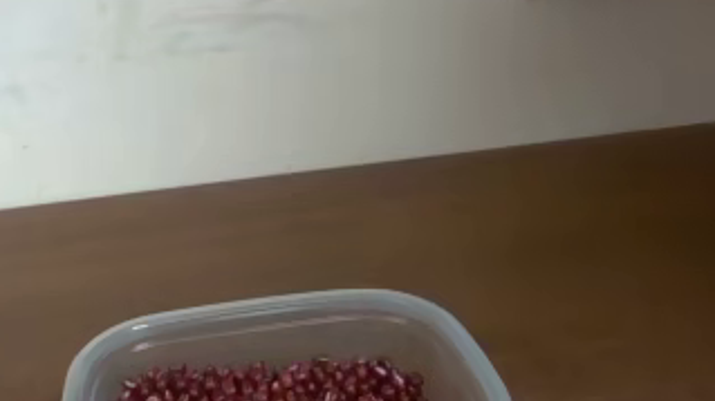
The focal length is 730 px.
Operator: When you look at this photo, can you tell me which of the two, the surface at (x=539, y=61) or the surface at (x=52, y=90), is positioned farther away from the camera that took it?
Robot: The surface at (x=539, y=61)
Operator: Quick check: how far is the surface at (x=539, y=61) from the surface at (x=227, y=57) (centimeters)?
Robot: 26.4 cm
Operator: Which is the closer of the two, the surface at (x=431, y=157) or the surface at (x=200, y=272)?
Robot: The surface at (x=200, y=272)
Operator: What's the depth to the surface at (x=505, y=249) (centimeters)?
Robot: 52.0 cm
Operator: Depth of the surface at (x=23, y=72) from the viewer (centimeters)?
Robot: 54.0 cm
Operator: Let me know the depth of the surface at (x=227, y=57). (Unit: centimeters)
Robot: 58.3 cm
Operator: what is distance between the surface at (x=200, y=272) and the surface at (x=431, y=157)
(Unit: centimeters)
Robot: 26.3 cm
